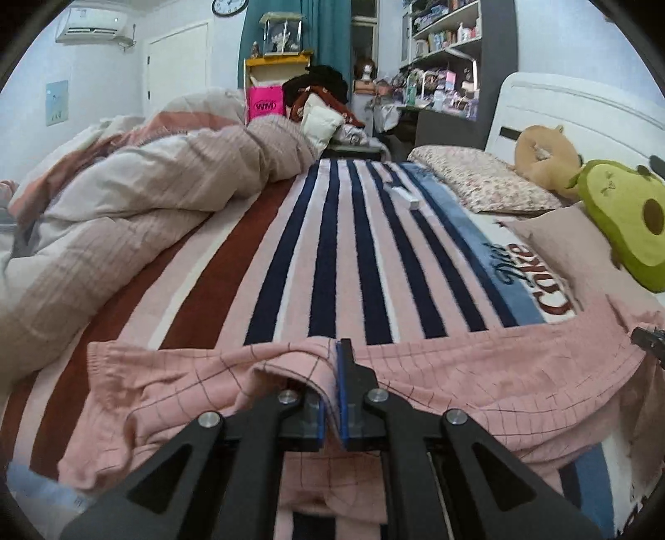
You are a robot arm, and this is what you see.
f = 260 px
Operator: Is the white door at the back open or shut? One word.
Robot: Shut
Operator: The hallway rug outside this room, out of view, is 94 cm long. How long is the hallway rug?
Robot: The hallway rug is 94 cm long.
Operator: I'd like the distance from the camera to the surface at [436, 407]. I need it in inches. Number only.
Robot: 7.4
Operator: Work out how far the surface at [416, 163] is from the camera's viewpoint. I need it in inches. Number only.
Robot: 40.8
Operator: Find which of the striped fleece blanket at [333, 257] and the surface at [327, 210] lies farther from the camera.
Robot: surface at [327, 210]
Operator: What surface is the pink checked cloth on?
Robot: It is lying on a bed with a striped sheet.
Operator: Tell me which of the surface at [450, 289] and the surface at [392, 209] is more distant from the lens.
Robot: surface at [392, 209]
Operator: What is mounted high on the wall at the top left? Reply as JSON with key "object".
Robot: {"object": "air conditioner"}
